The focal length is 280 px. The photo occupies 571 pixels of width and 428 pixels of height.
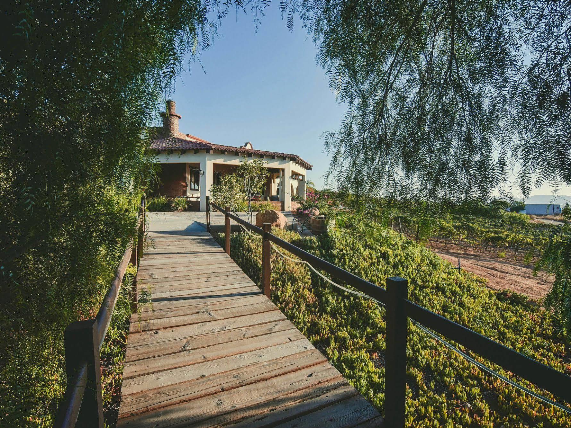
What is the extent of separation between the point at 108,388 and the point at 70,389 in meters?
2.06

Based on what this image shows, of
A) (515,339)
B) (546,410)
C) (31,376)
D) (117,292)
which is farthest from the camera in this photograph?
(515,339)

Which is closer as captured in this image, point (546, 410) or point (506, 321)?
point (546, 410)

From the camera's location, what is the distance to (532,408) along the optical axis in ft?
11.3

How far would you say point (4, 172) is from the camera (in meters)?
1.09

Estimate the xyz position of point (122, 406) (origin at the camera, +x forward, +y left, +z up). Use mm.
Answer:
(1885, 1071, -1279)

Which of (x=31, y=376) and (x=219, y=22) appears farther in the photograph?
(x=219, y=22)

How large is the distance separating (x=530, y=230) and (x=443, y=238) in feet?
50.3

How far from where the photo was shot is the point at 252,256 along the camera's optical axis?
6.56 metres

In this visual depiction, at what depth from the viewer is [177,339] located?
2727 mm

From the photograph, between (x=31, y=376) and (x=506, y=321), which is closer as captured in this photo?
(x=31, y=376)

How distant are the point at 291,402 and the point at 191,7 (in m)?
2.44

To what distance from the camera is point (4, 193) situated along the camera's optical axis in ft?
3.65

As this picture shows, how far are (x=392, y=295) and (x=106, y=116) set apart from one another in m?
1.67

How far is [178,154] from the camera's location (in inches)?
78.5

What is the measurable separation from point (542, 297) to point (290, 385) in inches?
355

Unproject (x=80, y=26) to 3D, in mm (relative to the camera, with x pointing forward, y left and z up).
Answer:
(1008, 720, 661)

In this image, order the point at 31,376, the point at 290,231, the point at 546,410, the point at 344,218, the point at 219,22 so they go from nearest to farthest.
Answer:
the point at 31,376, the point at 219,22, the point at 344,218, the point at 546,410, the point at 290,231

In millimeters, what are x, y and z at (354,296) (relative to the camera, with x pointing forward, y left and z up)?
(5616, -1415, -1685)

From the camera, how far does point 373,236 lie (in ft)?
8.14

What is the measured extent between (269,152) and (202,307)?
1437 cm

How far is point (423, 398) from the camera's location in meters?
3.36

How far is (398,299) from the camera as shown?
1542mm
